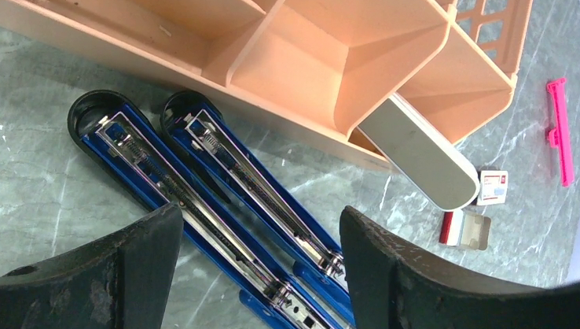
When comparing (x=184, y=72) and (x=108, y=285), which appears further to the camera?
(x=184, y=72)

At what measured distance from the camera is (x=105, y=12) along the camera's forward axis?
0.463ft

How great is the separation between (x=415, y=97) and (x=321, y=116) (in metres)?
0.099

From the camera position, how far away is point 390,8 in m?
0.162

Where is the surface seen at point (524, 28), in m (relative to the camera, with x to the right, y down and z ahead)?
(0.143, -0.083, 0.214)

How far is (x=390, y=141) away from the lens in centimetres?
21.0

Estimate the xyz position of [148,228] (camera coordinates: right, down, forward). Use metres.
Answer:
(-0.046, 0.021, 0.107)

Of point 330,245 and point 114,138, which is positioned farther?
point 330,245

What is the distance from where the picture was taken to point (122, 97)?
0.484 ft

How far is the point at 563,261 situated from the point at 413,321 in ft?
2.414

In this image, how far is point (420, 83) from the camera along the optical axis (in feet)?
0.774

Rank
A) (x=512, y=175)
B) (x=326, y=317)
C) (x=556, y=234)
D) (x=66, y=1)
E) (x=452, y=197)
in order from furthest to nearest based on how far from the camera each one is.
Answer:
(x=556, y=234), (x=512, y=175), (x=326, y=317), (x=452, y=197), (x=66, y=1)

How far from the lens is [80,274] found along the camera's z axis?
0.069 m

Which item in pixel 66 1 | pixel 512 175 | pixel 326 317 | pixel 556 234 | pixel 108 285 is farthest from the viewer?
pixel 556 234

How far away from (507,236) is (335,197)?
33.5 cm

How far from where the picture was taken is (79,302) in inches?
2.66

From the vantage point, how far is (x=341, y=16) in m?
0.180

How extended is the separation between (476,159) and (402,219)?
0.143 m

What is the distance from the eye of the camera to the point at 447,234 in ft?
1.130

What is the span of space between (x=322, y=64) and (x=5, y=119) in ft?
0.510

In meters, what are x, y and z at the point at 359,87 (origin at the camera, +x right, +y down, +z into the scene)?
(0.039, -0.043, 0.196)

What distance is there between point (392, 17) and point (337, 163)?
11.0cm

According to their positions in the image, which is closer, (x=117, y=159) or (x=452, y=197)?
(x=117, y=159)
